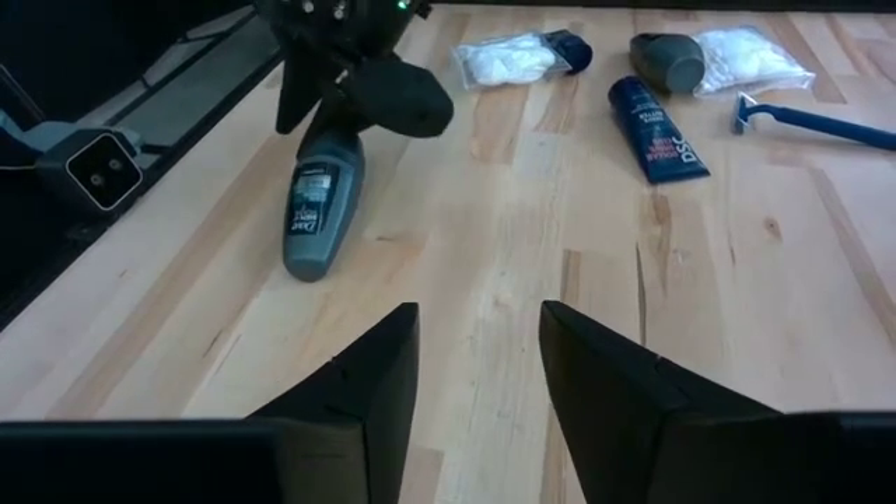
**Question:** Suppose the blue tube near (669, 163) moved straight down the image without any sideways drift. Would it end up in the left half of the frame?
**Answer:** no

**Question:** Where would the blue tube land, top or bottom, once the image is given a quarter-turn counterclockwise?
**Answer:** top

